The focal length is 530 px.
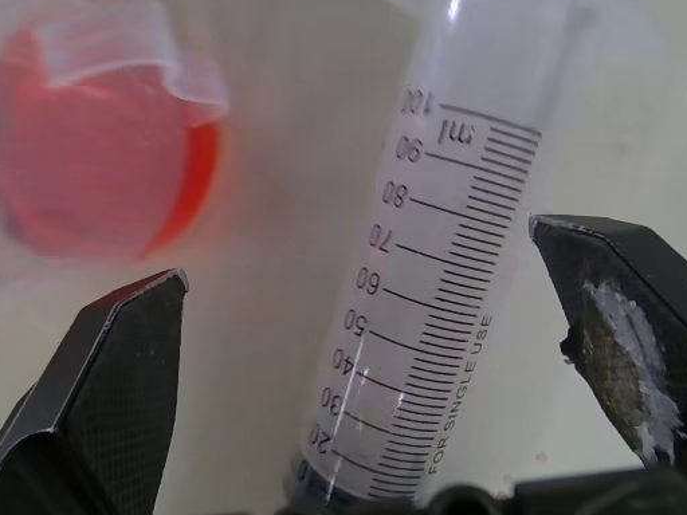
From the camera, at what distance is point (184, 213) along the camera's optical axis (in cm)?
12.8

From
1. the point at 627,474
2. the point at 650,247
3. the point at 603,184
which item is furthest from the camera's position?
the point at 603,184

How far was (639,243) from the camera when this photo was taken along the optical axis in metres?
0.077

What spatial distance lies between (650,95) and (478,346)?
0.068 m

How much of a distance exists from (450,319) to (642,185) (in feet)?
0.193

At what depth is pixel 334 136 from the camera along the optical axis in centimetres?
12.5

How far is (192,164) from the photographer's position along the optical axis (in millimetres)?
126

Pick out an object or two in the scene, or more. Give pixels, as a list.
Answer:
- clear barrel (451, 303)

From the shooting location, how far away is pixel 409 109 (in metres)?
0.094

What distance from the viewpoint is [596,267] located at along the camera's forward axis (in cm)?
8.4

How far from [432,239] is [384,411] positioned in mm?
34

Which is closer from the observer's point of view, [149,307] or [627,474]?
[627,474]

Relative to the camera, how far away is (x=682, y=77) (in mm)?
115

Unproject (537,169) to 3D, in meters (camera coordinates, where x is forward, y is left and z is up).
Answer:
(0.091, -0.033, 0.015)

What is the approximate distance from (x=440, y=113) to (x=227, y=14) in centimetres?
6.5

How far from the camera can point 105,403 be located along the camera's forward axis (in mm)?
67

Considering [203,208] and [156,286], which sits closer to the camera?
[156,286]

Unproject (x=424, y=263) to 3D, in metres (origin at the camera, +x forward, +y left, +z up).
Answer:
(0.092, -0.014, -0.001)
